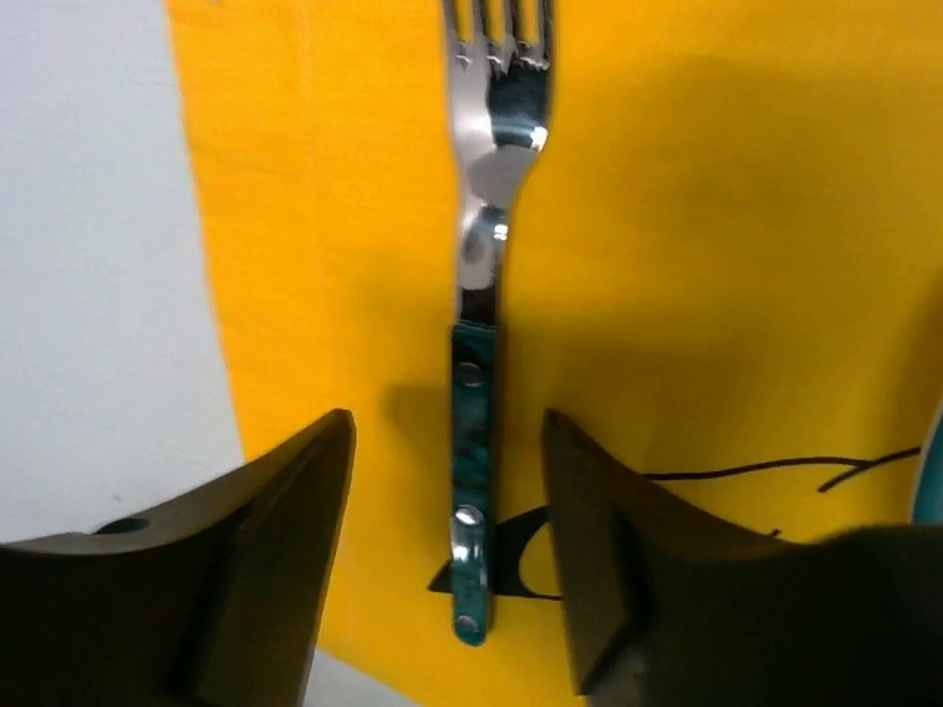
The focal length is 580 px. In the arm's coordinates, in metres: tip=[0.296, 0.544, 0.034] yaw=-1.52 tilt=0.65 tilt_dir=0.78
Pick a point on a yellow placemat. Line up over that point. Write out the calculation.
Yellow placemat: pixel (707, 221)
Going straight down, the gripper lands at: (451, 423)
Error right in the picture ≈ 0.054 m
Error up in the picture ≈ 0.056 m
Picture right, in the arm's axes = (cos(yaw), sin(yaw)) = (cos(-1.52), sin(-1.52)) = (0.051, -0.999)
Picture up, in the arm's axes = (-sin(yaw), cos(yaw)) = (0.999, 0.051)
Move = error right × picture right + error up × picture up = 0.054 × (0.051, -0.999) + 0.056 × (0.999, 0.051) = (0.059, -0.051) m
Target = tip + move = (0.296, 0.544) + (0.059, -0.051) = (0.355, 0.493) m
Length of the move = √(0.059² + (-0.051)²) = 0.078 m
Already lined up (within 0.02 m)? 0.078 ≥ 0.02, so no
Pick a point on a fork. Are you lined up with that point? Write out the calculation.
Fork: pixel (479, 368)
Going straight down, the gripper lands at: (451, 423)
Error right in the picture ≈ 0.008 m
Error up in the picture ≈ 0.018 m
Picture right, in the arm's axes = (cos(yaw), sin(yaw)) = (cos(-1.52), sin(-1.52)) = (0.051, -0.999)
Picture up, in the arm's axes = (-sin(yaw), cos(yaw)) = (0.999, 0.051)
Move = error right × picture right + error up × picture up = 0.008 × (0.051, -0.999) + 0.018 × (0.999, 0.051) = (0.018, -0.007) m
Target = tip + move = (0.296, 0.544) + (0.018, -0.007) = (0.314, 0.537) m
Length of the move = √(0.018² + (-0.007)²) = 0.019 m
Lined up (within 0.02 m)? 0.019 < 0.02, so yes
